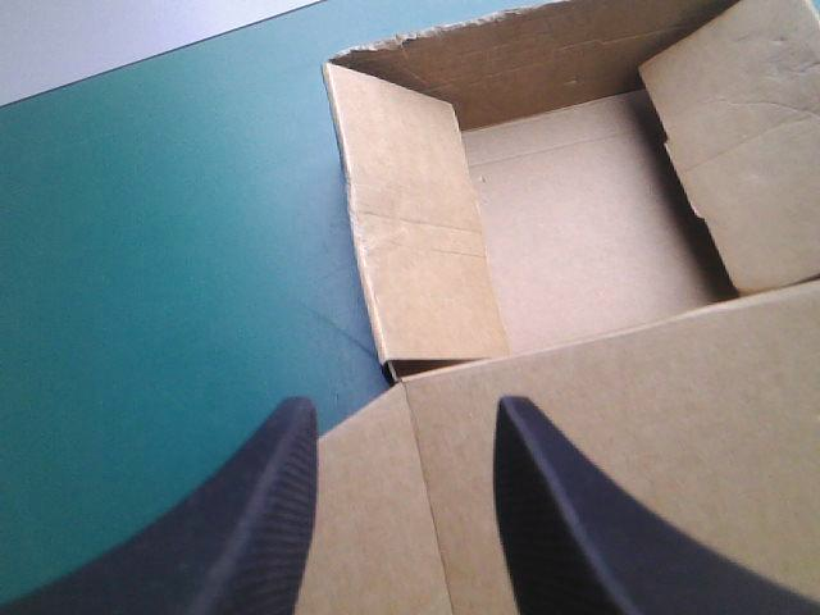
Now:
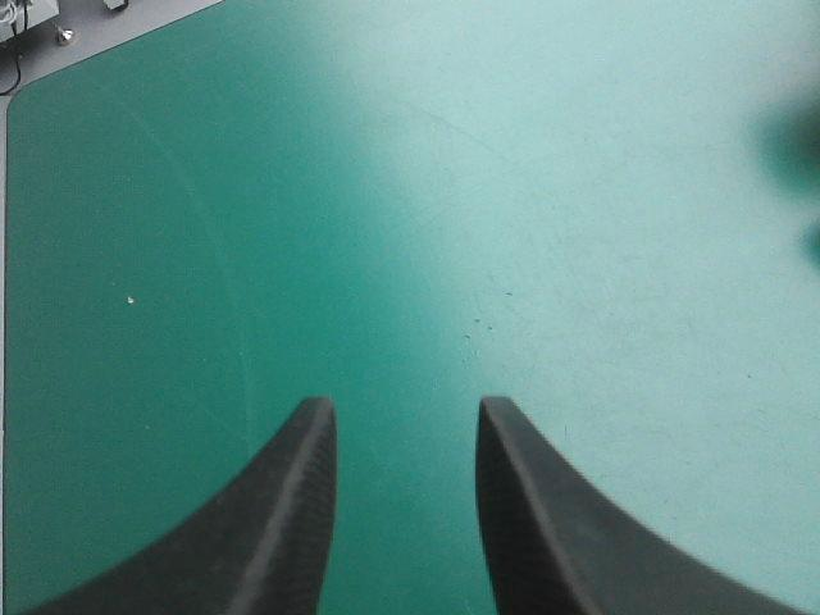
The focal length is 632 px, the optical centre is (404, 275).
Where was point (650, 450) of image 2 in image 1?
out of view
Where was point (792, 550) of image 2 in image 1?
out of view
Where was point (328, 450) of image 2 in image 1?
on the gripper
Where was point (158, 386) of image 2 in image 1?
out of view
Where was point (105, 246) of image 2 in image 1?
out of view
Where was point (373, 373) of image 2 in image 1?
out of view
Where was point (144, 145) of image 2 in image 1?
out of view
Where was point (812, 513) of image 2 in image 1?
out of view
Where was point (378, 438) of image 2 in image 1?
out of view
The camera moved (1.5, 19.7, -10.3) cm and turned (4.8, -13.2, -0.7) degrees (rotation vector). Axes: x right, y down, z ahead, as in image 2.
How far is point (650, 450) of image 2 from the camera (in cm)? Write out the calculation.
Match in image 1: out of view, so can't triangulate
Depth ~ 38.2 cm
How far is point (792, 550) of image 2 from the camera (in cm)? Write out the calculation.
Match in image 1: out of view, so can't triangulate
Depth ~ 34.5 cm
